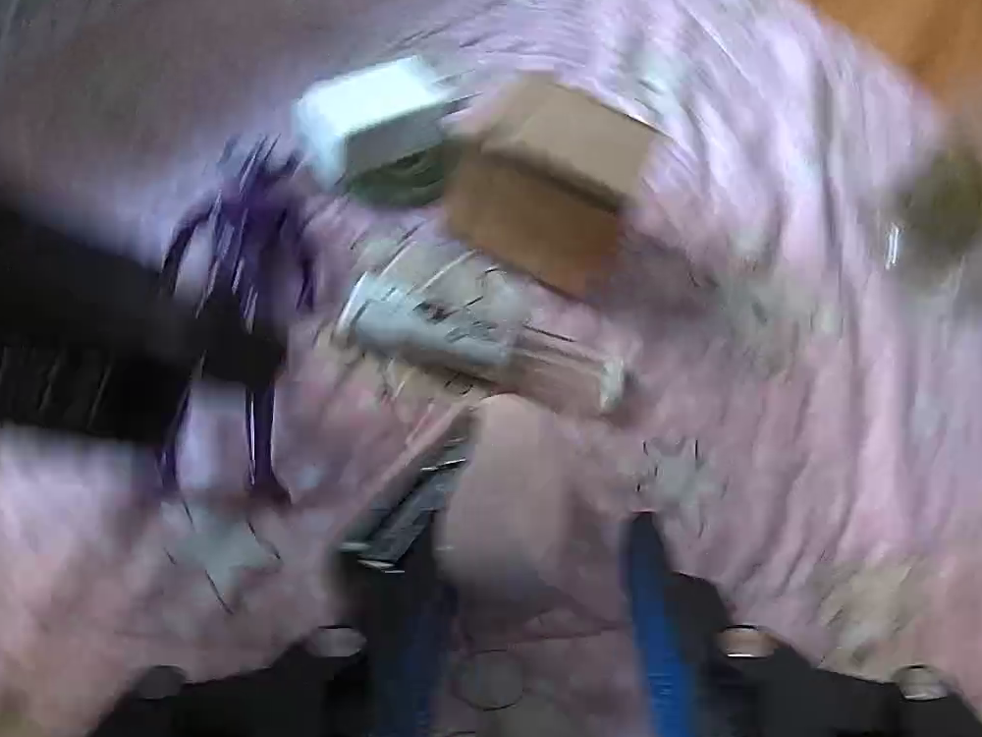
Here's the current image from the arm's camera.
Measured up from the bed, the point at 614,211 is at 3.8 centimetres.
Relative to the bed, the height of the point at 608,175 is 4.3 centimetres.
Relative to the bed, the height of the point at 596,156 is 4.3 centimetres.
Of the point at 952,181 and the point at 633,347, the point at 952,181 is higher.
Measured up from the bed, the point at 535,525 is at 3.7 centimetres.
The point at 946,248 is 2.3 centimetres above the bed.
